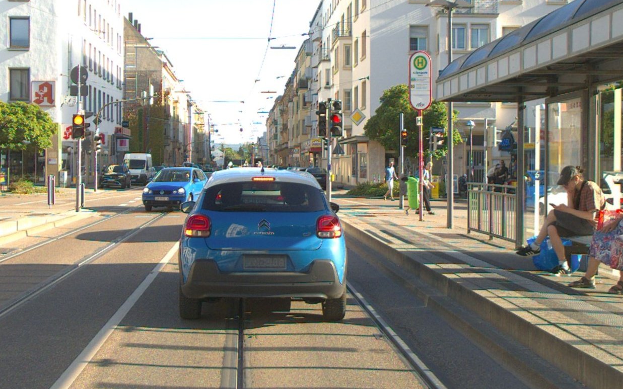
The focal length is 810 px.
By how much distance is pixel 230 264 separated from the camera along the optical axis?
7.69 metres

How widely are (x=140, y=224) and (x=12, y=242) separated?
5.83 m

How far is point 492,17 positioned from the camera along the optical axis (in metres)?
52.4

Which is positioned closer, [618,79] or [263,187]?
[263,187]

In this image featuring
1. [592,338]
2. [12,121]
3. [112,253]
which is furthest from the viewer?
[12,121]

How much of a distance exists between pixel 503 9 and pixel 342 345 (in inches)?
1947

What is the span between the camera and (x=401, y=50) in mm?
52853

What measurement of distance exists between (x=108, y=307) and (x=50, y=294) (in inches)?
52.3

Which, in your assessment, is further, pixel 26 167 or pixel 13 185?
pixel 26 167

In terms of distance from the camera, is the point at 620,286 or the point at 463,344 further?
the point at 620,286

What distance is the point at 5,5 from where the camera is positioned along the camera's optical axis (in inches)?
1994

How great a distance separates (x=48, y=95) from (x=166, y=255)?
40.2 metres

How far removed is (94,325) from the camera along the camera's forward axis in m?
7.71

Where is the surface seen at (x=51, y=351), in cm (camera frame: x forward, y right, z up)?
(665, -215, -124)

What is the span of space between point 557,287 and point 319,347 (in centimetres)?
282

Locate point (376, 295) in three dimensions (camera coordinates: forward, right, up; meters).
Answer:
(9.98, 0.79, -1.17)

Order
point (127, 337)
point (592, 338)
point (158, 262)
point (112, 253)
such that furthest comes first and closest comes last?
1. point (112, 253)
2. point (158, 262)
3. point (127, 337)
4. point (592, 338)

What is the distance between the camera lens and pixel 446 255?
11255mm

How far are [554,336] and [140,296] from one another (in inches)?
197

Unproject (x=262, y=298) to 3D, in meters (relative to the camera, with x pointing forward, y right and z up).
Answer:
(7.83, -0.47, -0.95)

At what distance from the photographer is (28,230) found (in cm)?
1732

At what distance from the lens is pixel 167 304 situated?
8984mm

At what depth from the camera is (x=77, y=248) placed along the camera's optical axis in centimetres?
1504
